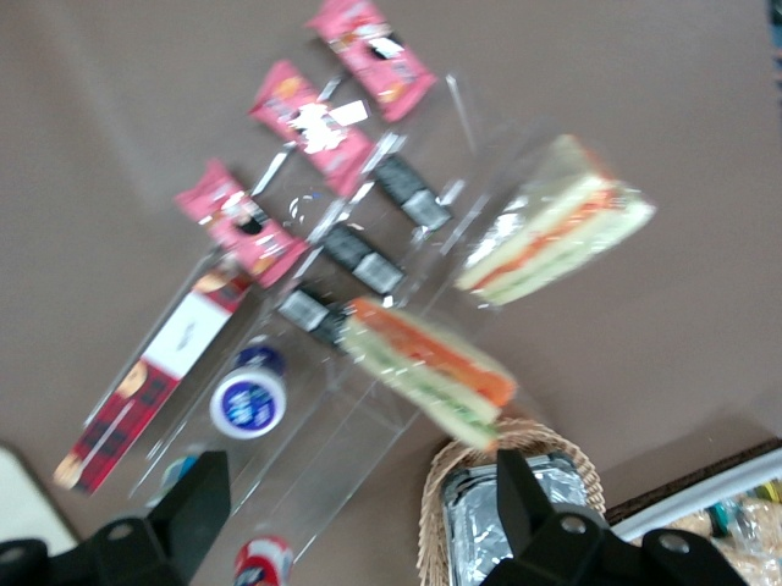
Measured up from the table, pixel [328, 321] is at 5.6 in.
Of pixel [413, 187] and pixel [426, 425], pixel [426, 425] is lower.
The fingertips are 15.5 in off the table.
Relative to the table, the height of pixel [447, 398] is 9.0 in.
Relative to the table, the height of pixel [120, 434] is 4.4 in.
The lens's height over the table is 21.1 in.
